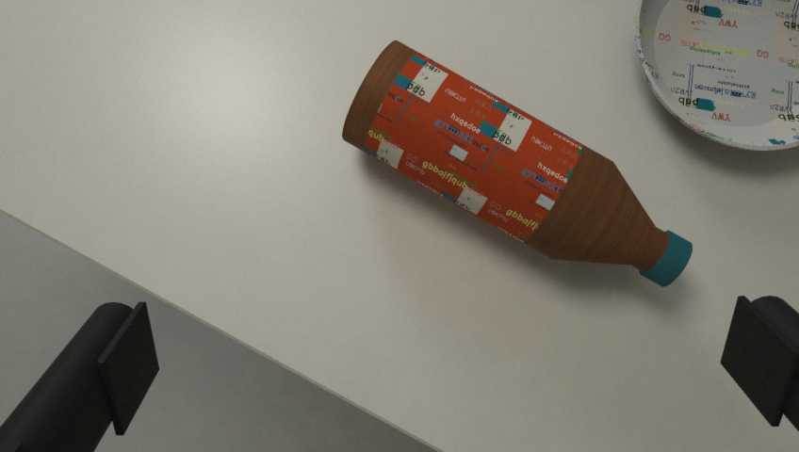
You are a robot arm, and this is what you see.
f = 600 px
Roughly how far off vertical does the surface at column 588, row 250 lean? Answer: approximately 30°
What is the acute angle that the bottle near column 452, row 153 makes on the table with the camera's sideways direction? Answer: approximately 30°
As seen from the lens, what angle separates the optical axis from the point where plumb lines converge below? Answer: approximately 10°
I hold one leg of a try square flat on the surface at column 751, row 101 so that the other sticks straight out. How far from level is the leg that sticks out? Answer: approximately 90°
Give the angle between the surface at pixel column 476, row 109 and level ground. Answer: approximately 17°
